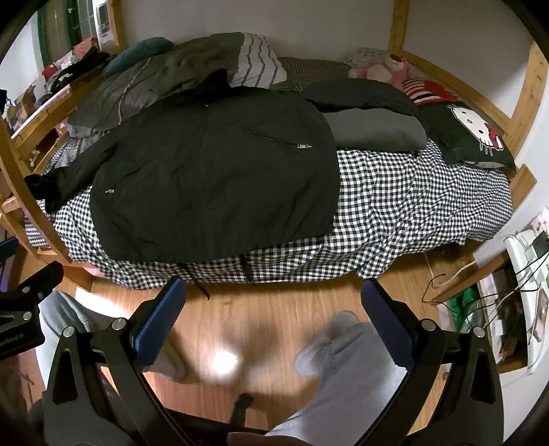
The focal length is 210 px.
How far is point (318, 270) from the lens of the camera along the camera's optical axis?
517 millimetres

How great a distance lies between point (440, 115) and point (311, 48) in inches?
38.74

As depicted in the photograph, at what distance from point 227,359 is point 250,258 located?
46.0cm

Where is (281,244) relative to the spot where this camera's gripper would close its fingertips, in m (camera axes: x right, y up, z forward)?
(0.016, 0.003, 0.247)

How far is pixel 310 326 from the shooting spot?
68.7cm

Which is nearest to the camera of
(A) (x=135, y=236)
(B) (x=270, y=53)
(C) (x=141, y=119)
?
(A) (x=135, y=236)

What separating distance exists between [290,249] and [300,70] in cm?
97.5

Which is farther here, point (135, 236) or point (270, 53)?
point (270, 53)

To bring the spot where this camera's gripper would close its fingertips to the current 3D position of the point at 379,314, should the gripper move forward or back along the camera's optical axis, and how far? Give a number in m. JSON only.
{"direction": "back", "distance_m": 0.041}

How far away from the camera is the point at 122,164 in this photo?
1.335 feet

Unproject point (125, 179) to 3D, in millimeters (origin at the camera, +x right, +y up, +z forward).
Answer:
(-325, 102, 385)

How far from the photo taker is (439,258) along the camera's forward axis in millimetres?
802

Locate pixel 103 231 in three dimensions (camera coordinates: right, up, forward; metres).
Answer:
(-0.341, -0.011, 0.336)

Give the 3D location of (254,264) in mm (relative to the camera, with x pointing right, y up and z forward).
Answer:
(-36, -82, 443)

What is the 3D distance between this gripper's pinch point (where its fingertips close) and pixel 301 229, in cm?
25.3

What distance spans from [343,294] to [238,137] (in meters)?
0.650

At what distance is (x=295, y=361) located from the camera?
602mm

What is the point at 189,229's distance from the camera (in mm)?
362

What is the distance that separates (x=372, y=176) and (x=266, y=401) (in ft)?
2.445

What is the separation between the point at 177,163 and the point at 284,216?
0.796 ft

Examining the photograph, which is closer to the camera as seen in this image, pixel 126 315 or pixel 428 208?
pixel 428 208

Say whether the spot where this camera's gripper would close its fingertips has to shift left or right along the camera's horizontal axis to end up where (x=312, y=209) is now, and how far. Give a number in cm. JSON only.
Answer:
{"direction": "right", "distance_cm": 7.0}

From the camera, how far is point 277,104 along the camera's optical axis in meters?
0.463

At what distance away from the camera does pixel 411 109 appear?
442mm

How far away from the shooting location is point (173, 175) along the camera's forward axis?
15.02 inches

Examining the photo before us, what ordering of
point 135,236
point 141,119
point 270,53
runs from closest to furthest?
point 135,236 < point 141,119 < point 270,53
